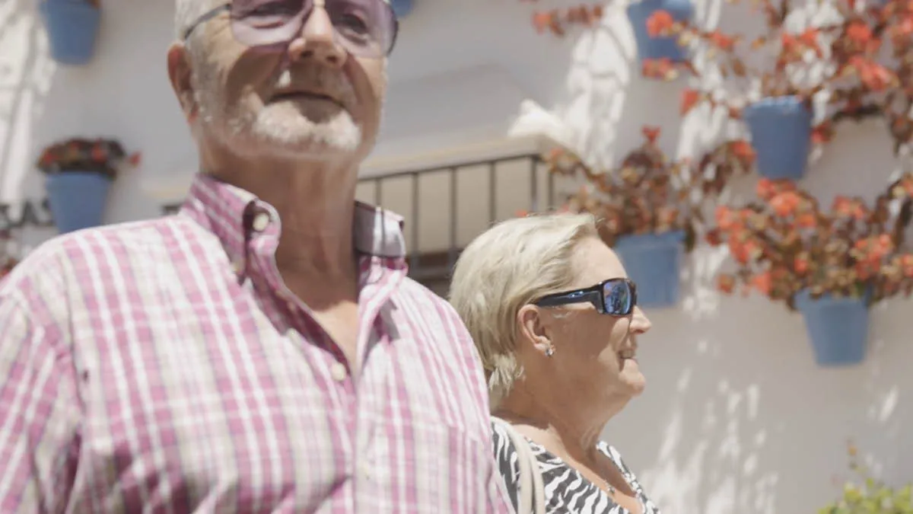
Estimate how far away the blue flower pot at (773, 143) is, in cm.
522.3
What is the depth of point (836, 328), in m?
4.969
